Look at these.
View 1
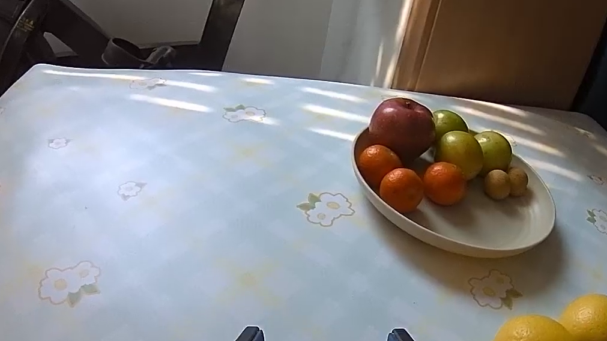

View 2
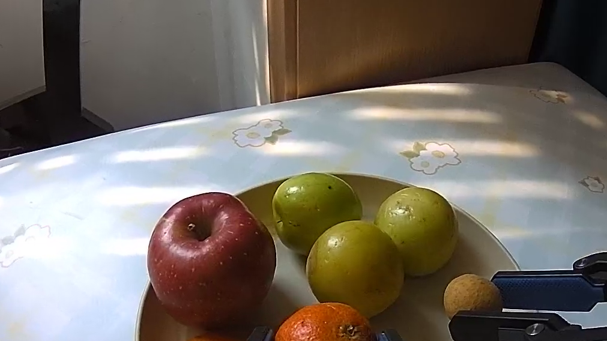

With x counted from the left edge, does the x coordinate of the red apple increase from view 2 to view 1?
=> yes
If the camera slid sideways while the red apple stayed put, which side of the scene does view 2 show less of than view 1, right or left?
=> left
